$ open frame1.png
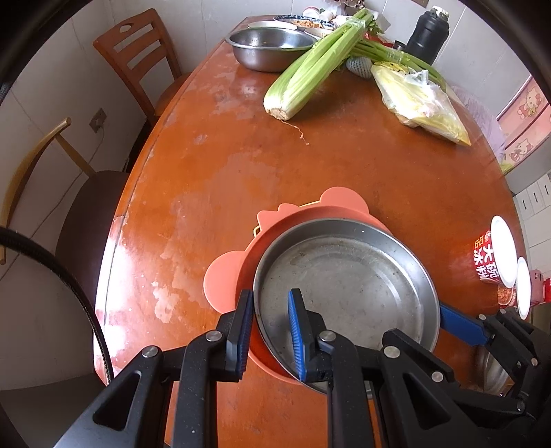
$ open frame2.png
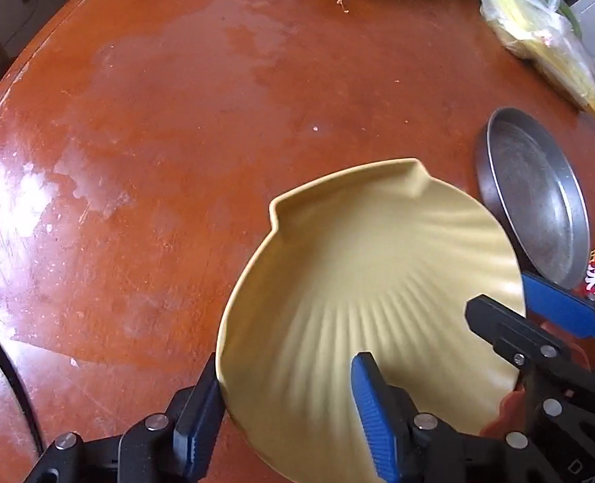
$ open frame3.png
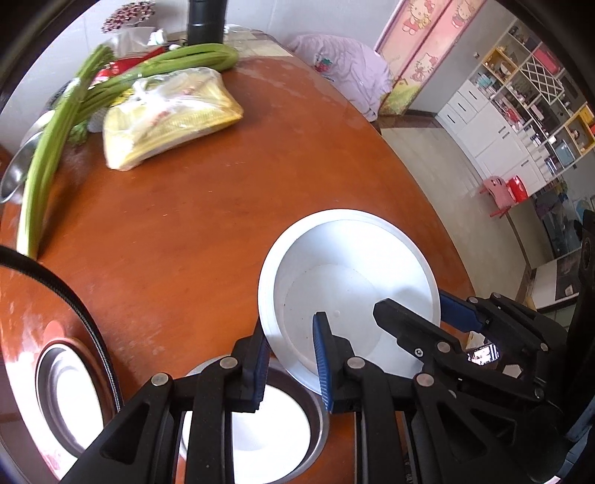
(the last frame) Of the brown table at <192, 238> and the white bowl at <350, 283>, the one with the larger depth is the brown table.
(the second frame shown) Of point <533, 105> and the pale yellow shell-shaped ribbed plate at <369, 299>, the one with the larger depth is point <533, 105>.
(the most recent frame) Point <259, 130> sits thirteen inches from the camera.
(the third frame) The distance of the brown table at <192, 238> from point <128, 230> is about four inches.
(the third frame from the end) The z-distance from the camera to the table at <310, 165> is nine inches.
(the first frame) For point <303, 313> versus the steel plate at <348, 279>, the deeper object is the steel plate at <348, 279>.
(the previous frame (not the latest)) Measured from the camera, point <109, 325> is five inches away.
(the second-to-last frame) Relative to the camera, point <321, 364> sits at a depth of five inches.
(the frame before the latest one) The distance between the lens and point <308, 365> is five inches.
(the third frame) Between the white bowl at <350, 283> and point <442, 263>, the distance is ten inches.
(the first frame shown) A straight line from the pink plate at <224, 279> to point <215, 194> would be four inches long.
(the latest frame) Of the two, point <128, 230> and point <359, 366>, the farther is point <128, 230>.
